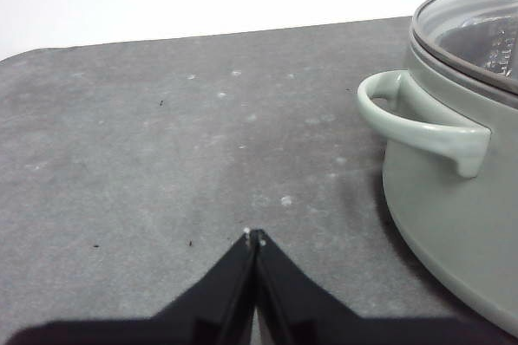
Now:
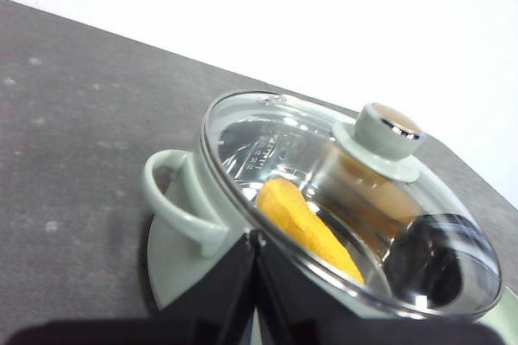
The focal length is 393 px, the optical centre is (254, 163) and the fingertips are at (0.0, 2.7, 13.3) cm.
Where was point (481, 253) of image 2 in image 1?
out of view
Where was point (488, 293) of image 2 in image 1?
out of view
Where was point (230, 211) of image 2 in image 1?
[485, 107]
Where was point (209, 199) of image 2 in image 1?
[449, 105]
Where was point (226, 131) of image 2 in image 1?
[445, 42]
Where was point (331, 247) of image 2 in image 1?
out of view
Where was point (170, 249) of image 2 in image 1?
[417, 182]
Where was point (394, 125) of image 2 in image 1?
out of view
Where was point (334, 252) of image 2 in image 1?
out of view
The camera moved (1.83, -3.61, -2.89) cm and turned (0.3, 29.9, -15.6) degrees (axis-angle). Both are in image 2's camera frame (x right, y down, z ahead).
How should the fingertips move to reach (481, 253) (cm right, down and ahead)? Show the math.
Match in image 1: out of view, so can't triangulate
Estimated depth ≈ 30.2 cm
Right of the camera = (x − centre x) × depth ÷ focal length = (481 − 254) × 30.2 ÷ 393 = 17.4 cm
Down from the camera = (y − centre y) × depth ÷ focal length = (253 − 163) × 30.2 ÷ 393 = 6.9 cm
Offset = (right, down, depth) − fingertips = (17.4, 6.9, 30.2) − (0.0, 2.7, 13.3) = (17.4, 4.2, 16.9) cm
Would the fingertips close on that exact spot? no
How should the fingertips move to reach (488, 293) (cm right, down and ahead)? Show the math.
Match in image 1: out of view, so can't triangulate
Estimated depth ≈ 25.9 cm
Right of the camera = (x − centre x) × depth ÷ focal length = (488 − 254) × 25.9 ÷ 393 = 15.4 cm
Down from the camera = (y − centre y) × depth ÷ focal length = (293 − 163) × 25.9 ÷ 393 = 8.6 cm
Offset = (right, down, depth) − fingertips = (15.4, 8.6, 25.9) − (0.0, 2.7, 13.3) = (15.4, 5.9, 12.6) cm
Would the fingertips close on that exact spot? no
